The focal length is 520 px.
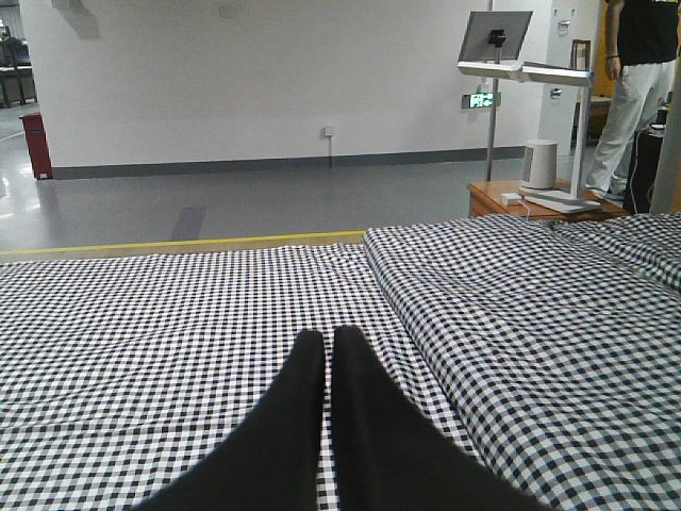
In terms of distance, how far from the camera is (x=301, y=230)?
3094 millimetres

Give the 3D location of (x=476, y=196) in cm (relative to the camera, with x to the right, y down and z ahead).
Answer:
(57.9, -14.3, 205.7)

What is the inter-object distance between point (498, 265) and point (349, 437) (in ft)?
3.753

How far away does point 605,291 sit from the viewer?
99.4cm

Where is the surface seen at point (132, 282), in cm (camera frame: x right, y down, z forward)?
(-48.4, 12.3, 131.2)

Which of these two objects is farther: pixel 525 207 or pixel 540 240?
pixel 525 207

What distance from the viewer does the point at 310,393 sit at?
0.288 feet

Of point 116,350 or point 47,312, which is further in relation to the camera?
point 47,312

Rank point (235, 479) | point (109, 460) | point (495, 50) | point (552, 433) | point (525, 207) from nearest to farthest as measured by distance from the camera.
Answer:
1. point (235, 479)
2. point (552, 433)
3. point (109, 460)
4. point (525, 207)
5. point (495, 50)

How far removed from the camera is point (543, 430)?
2.162 ft

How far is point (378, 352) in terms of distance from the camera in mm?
965

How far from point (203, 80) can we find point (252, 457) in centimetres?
448.5

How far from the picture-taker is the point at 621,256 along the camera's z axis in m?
1.262

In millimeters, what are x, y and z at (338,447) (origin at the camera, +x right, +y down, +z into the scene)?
(2, 43, 105)

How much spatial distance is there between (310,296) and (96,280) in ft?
1.835

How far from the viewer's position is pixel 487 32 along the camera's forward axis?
84.61 inches

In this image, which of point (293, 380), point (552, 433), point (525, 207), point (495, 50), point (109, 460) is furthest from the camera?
point (495, 50)

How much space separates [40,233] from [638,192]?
317.5 cm

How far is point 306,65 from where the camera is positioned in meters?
4.313

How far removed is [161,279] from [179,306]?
172mm

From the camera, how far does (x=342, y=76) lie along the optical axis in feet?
14.342

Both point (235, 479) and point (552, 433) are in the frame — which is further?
point (552, 433)

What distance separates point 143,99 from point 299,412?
455.8 centimetres
